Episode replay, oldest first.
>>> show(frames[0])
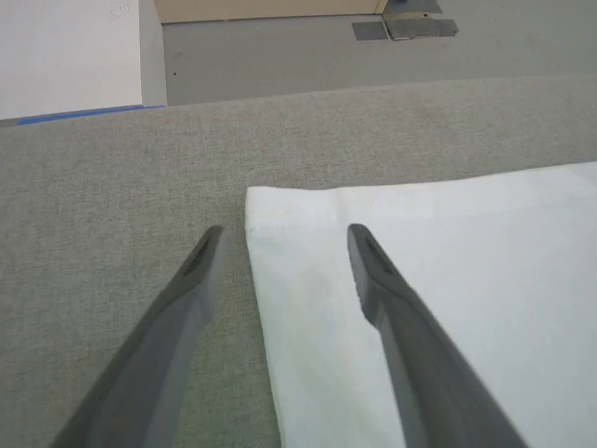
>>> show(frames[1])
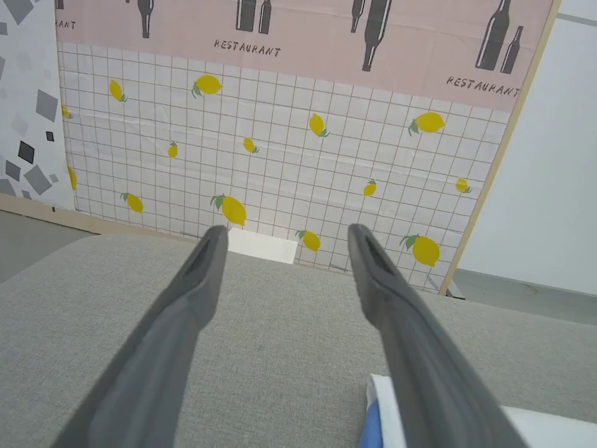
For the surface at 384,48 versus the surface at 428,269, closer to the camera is the surface at 384,48.
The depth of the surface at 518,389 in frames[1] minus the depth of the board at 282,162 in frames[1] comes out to -583 millimetres.
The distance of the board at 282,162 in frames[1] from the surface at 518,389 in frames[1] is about 722 millimetres.
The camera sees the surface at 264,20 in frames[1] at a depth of 746 millimetres.
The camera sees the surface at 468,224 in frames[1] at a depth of 901 millimetres.
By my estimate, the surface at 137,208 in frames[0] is 149 millimetres from the camera.
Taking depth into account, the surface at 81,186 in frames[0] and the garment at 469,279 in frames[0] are 204 millimetres apart.
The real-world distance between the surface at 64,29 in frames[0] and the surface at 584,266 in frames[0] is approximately 628 millimetres.
